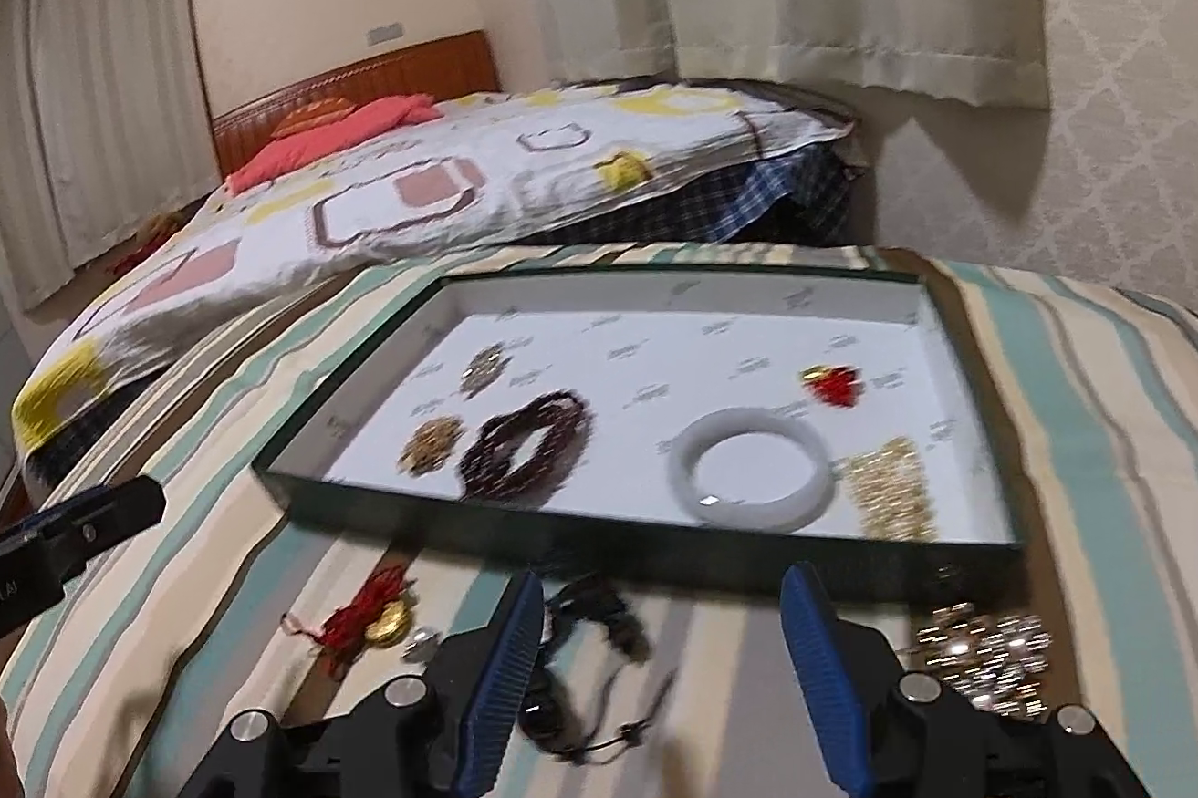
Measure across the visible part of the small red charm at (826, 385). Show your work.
True size ≈ 3.0 cm
Opposite edges: (804, 385), (862, 387)
Size in the image = sqrt((862 - 804)^2 + (387 - 385)^2) = 58 px
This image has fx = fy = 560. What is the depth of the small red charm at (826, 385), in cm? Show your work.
Depth = focal length * true size / size in the image = 560 * 3.0 / 58 = 29.0 cm
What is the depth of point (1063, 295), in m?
0.368
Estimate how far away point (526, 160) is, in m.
0.760
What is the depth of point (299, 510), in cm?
23.3
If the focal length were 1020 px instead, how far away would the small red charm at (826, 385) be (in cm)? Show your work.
Depth = focal length * true size / size in the image = 1020 * 3.0 / 58 = 52.8 cm
